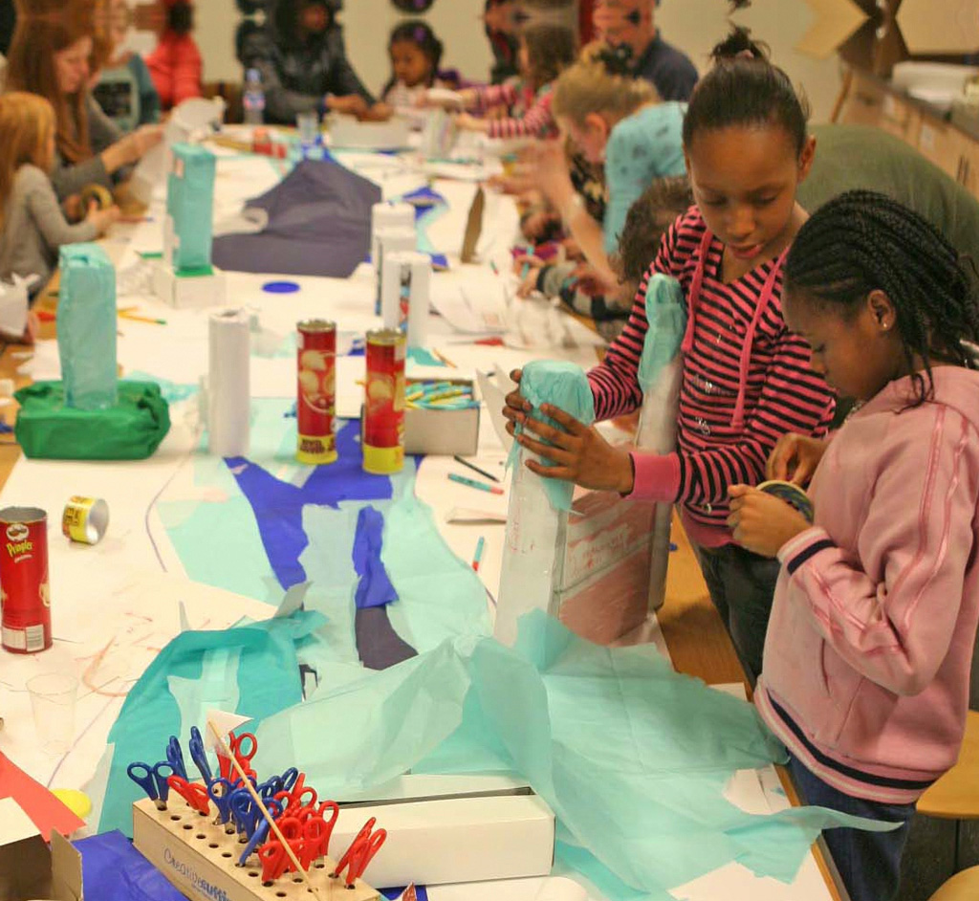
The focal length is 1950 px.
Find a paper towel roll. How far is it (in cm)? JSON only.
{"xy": [229, 384], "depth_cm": 330.2}
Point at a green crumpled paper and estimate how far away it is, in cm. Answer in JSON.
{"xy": [561, 397], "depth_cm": 265.3}
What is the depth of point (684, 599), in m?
2.958
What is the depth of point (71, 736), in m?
2.531
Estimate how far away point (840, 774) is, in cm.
247.3
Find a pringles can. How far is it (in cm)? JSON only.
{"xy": [317, 392], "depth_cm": 330.4}
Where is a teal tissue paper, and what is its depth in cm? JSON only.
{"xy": [87, 326], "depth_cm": 324.8}
